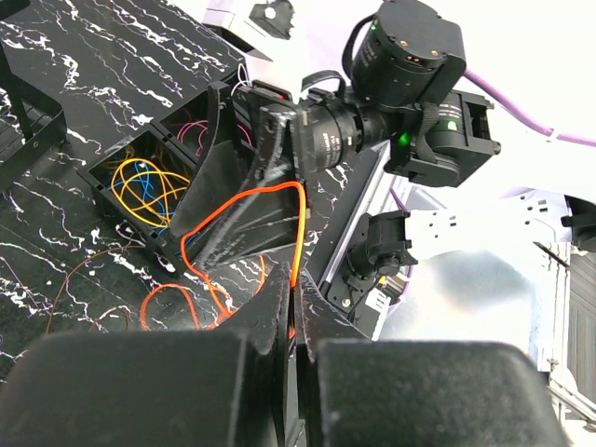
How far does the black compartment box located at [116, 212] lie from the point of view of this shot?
0.465 m
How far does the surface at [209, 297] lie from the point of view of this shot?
0.533 m
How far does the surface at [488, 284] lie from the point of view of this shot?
0.787 m
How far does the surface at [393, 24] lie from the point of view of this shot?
0.228 m
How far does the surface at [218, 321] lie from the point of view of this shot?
0.085 m
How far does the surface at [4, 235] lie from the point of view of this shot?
0.454 m
